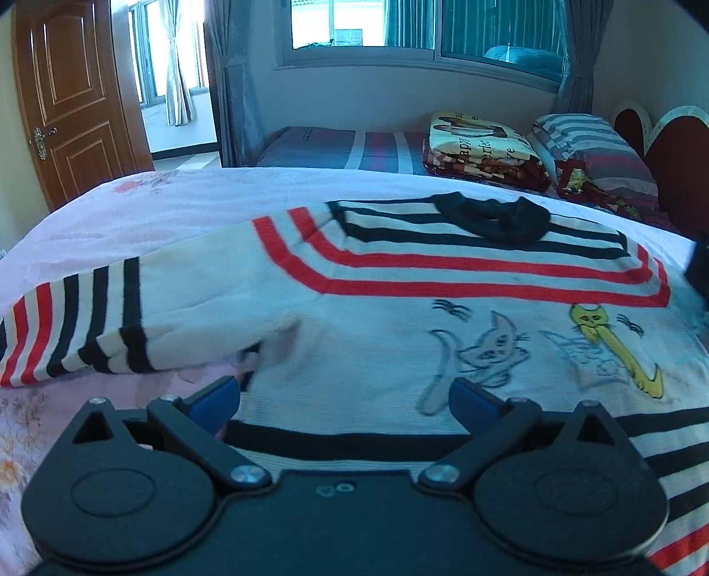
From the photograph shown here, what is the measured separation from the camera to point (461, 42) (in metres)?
1.308

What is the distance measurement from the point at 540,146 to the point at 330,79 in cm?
108.9

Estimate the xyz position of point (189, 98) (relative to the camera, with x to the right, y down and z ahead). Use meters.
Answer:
(-1.565, -2.025, 2.552)

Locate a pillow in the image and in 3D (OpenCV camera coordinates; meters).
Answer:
(594, 146), at (1.017, -0.633, 0.946)

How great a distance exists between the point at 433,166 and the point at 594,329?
40.26 inches

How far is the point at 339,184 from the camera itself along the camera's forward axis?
0.406 m

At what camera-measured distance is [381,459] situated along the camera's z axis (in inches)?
6.02

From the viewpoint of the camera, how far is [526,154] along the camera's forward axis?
985 mm

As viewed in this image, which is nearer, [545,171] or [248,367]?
[248,367]

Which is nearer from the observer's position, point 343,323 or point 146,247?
point 343,323

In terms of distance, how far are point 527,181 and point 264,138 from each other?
1317 millimetres

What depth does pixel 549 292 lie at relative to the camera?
0.817 ft

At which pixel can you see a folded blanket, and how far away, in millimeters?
[481, 151], 1019 millimeters

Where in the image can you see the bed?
(177,200)

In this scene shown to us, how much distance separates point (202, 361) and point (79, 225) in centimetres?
36.2

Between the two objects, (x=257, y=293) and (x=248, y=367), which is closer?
(x=248, y=367)

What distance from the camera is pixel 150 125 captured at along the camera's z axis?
266.4 centimetres

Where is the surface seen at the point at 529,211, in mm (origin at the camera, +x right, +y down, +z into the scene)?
(224, -110, 345)

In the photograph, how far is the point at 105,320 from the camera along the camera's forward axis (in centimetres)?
21.5

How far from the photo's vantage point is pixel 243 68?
4.221ft

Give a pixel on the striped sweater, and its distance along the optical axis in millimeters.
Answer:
(399, 310), 233 millimeters
